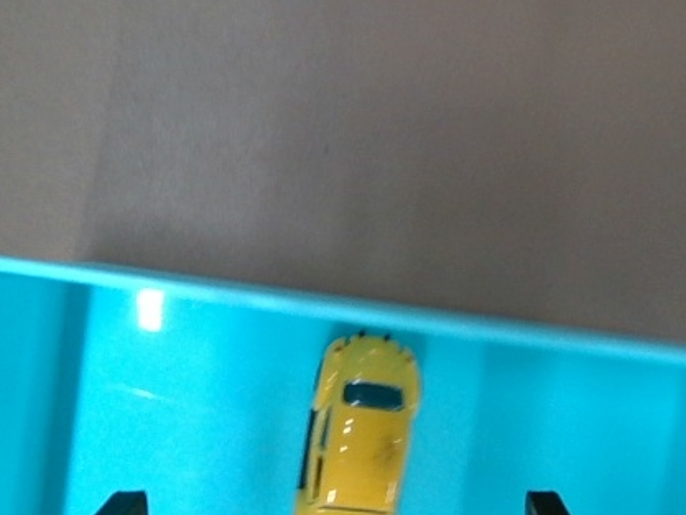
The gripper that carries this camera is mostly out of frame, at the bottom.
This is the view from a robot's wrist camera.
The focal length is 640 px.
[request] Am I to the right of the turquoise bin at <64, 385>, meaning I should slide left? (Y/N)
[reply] Y
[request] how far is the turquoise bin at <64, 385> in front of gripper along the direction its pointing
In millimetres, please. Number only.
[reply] 113
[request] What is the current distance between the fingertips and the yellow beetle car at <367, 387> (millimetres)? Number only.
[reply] 92
